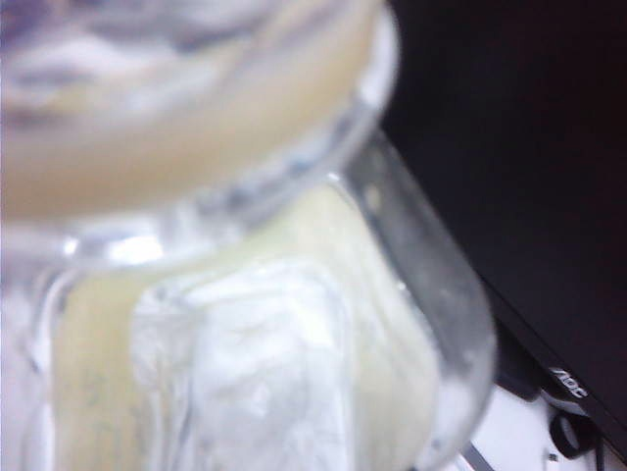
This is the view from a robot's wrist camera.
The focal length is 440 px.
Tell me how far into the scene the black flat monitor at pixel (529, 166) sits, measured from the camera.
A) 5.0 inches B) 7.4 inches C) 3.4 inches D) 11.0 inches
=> D
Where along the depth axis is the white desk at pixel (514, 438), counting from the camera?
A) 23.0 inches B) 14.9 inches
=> B
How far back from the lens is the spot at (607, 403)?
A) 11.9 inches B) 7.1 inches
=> A
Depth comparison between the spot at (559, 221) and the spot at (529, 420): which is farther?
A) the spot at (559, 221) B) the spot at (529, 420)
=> B
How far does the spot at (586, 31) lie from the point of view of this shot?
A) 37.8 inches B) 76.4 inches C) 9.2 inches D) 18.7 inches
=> C
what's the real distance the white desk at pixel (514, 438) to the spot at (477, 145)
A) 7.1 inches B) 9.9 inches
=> B
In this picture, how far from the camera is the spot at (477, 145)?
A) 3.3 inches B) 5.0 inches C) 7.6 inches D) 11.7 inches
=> D
